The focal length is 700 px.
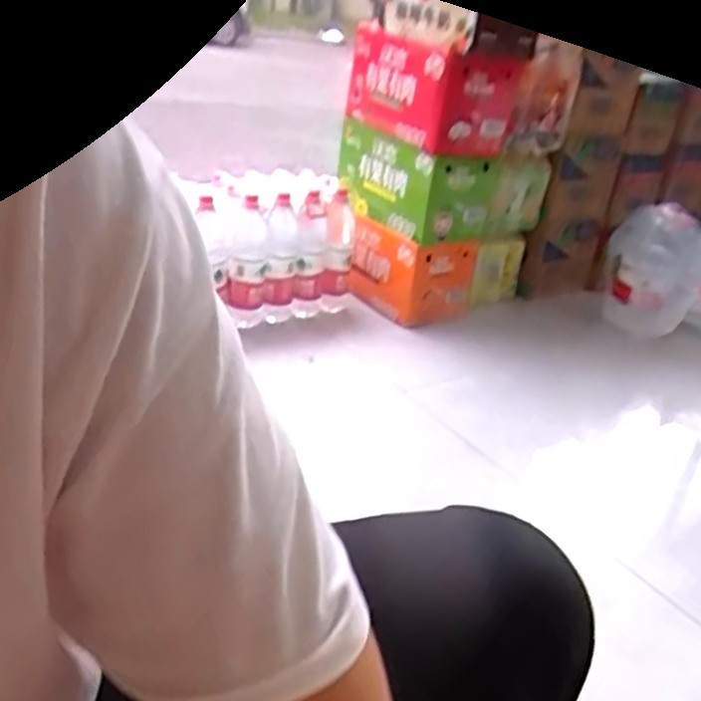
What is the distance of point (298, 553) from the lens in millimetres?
277

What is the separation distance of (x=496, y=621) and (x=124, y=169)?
0.369 metres

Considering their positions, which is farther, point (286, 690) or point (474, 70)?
point (474, 70)

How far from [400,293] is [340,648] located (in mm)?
1422

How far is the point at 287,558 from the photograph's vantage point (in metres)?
0.272

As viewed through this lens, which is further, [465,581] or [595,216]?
[595,216]

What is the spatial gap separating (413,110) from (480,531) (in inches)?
46.89

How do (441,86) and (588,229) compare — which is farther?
(588,229)

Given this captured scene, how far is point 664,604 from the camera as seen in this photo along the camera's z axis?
40.17 inches

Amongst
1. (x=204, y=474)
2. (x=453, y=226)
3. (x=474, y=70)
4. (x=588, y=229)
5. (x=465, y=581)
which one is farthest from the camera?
(x=588, y=229)

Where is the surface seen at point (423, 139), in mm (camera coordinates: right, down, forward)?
(155, -447, 1487)

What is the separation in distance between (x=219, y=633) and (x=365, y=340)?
4.754 feet

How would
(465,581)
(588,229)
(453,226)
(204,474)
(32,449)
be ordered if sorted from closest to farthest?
1. (32,449)
2. (204,474)
3. (465,581)
4. (453,226)
5. (588,229)

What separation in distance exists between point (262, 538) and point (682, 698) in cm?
84.6

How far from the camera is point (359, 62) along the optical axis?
1.593 m

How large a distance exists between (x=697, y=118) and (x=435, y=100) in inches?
29.87

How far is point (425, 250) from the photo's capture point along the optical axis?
1593mm

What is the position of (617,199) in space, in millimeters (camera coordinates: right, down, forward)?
(653, -368, 1712)

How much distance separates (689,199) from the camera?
2.047 m

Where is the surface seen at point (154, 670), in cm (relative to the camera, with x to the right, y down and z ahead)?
(-7.5, 12.2, 26.8)

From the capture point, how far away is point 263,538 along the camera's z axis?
0.266m

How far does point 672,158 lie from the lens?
193.9 centimetres

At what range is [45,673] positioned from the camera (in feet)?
0.997
